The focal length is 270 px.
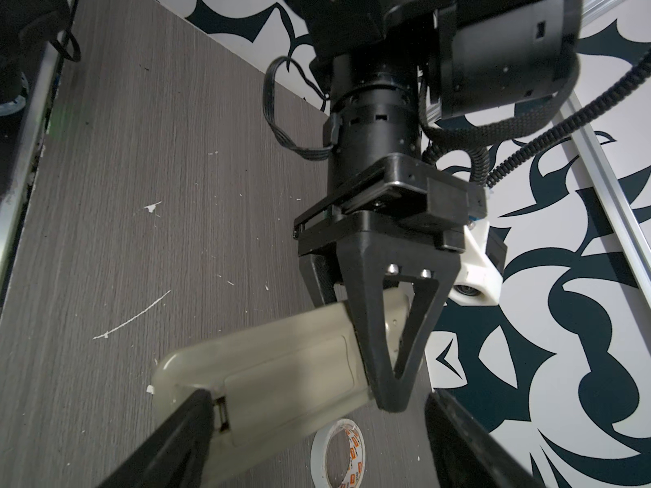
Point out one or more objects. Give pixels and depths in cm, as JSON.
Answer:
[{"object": "slim off-white plastic remote control", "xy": [278, 371], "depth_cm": 11.1}]

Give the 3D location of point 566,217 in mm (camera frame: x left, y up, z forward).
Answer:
(-485, 49, 558)

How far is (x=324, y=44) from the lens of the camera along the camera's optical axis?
0.140 metres

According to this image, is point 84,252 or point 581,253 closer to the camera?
point 84,252

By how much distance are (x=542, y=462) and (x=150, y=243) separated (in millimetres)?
765

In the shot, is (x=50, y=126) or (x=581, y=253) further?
(x=581, y=253)

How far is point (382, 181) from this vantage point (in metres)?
0.115

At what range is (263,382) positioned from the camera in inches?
4.20

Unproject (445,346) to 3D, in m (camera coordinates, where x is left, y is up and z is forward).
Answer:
(-0.294, -0.239, 0.677)

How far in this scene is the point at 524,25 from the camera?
0.128 metres

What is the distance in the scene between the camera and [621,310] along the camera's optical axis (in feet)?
1.599

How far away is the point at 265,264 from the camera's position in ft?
1.375

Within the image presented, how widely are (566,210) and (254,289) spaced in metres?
0.624

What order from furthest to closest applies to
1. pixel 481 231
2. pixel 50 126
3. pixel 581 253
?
pixel 581 253
pixel 50 126
pixel 481 231

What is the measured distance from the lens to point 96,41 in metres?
0.342

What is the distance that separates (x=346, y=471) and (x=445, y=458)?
42.5 centimetres

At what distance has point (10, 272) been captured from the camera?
0.236 m

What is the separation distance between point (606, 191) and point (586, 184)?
4.9 cm
